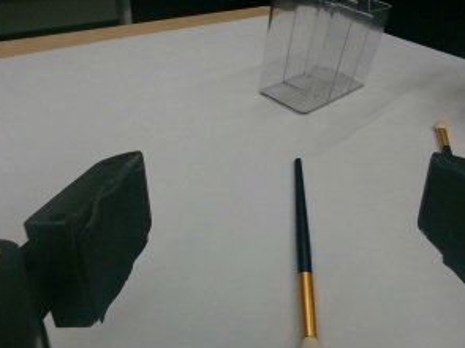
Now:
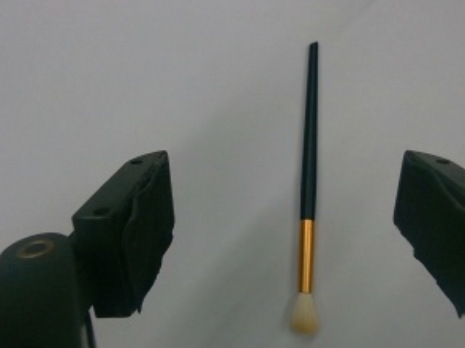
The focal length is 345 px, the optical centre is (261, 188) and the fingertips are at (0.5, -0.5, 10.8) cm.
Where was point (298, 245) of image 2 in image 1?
[297, 296]
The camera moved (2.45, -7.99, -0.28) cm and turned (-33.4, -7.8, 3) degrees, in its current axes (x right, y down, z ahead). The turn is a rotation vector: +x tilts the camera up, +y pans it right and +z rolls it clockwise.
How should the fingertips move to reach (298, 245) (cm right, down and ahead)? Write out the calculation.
Match in image 1: (297, 296)
Lens distortion: small
Without the rotation = (297, 296) rotated by (33.4, 7.8, -3) degrees = (347, 85)
Shift in y = 85 - 245 = -160 px
Pixels from centre = 85 - 188 = -103 px
Depth = (focal length * move down - pixels from centre * move ahead) / shift = (345 * (-7.99) - (-103) * (-0.28)) / (-160) = (-2756.55 - 28.84) / (-160) = -2785.39 / (-160) = 17.4 cm
Right of the camera = (x - centre x) * depth / focal length = (298 - 261) * 17.4 / 345 = 1.9 cm
Down from the camera = (y - centre y) * depth / focal length = (245 - 188) * 17.4 / 345 = 2.9 cm
From the fingertips = (right, down, depth) - fingertips = (1.9, 2.9, 17.4) - (0.5, -0.5, 10.8) = (1.4, 3.4, 6.6) cm
Between the fingers? no
